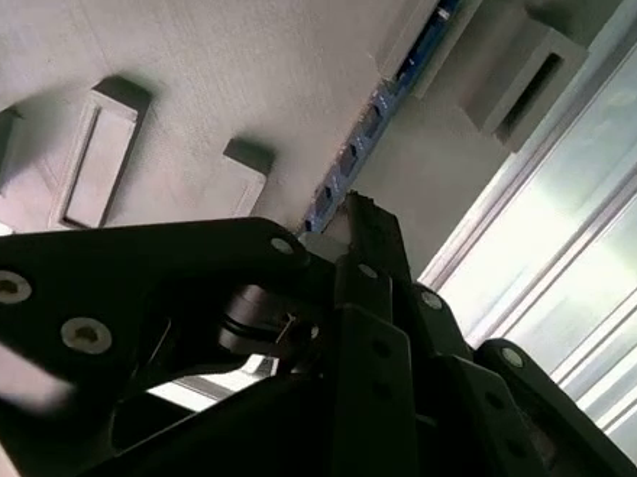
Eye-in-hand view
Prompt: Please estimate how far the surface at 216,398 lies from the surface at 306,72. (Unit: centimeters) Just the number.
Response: 16.2

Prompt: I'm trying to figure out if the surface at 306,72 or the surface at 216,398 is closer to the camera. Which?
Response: surface at 306,72

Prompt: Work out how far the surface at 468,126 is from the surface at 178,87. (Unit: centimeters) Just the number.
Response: 10.1

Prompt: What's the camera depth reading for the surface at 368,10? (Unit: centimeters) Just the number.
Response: 18.5

